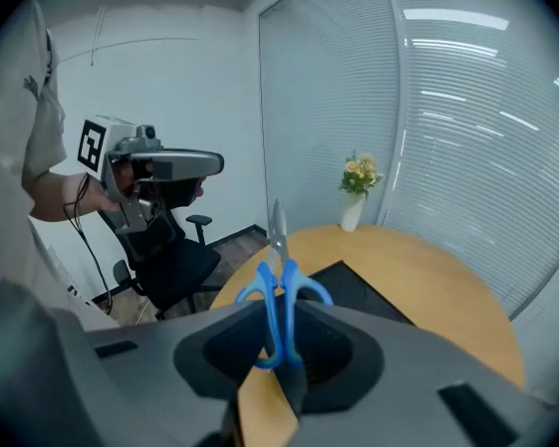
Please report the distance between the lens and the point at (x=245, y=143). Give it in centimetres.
132.8cm from the camera.
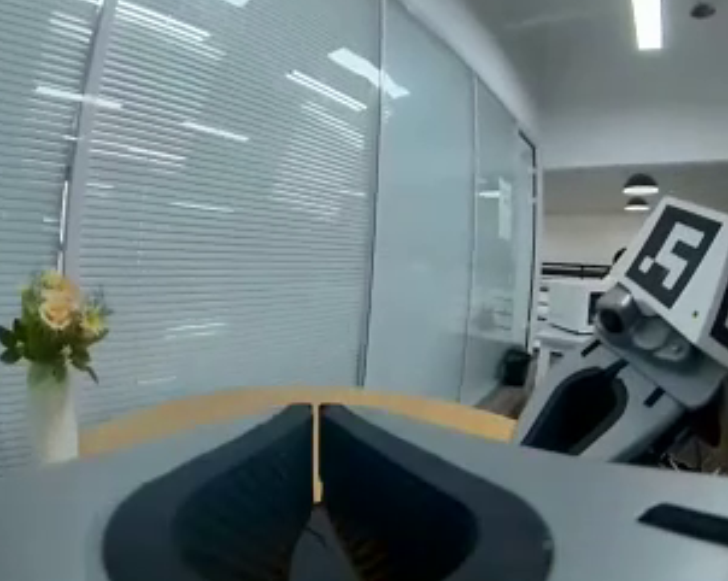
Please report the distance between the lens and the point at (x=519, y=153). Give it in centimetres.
315.5cm from the camera.
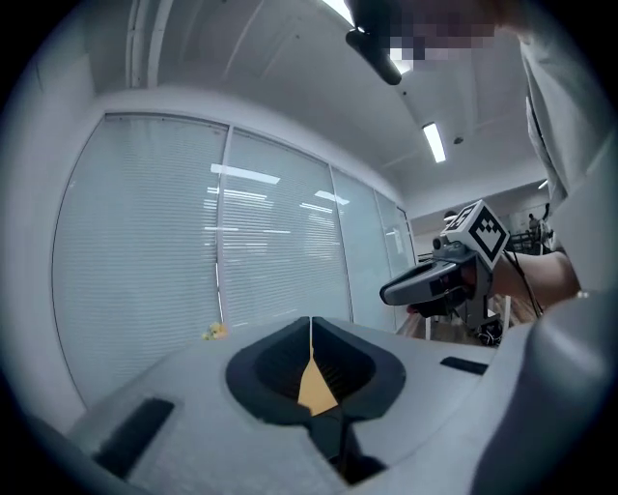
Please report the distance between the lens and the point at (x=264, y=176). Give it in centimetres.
101.0cm from the camera.
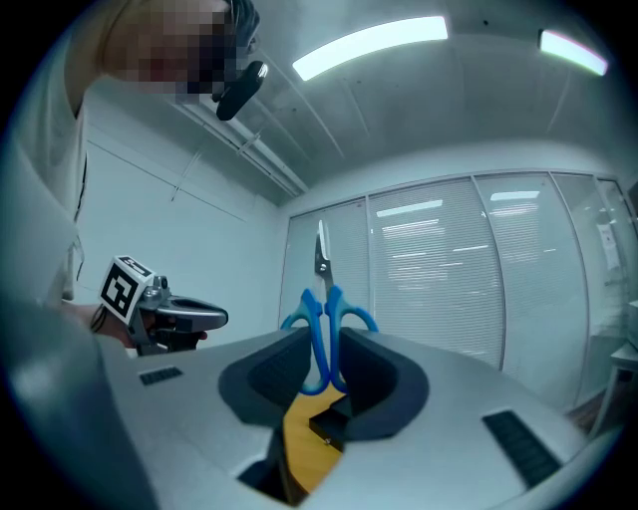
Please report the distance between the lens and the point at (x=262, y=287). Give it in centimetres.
175.2cm from the camera.
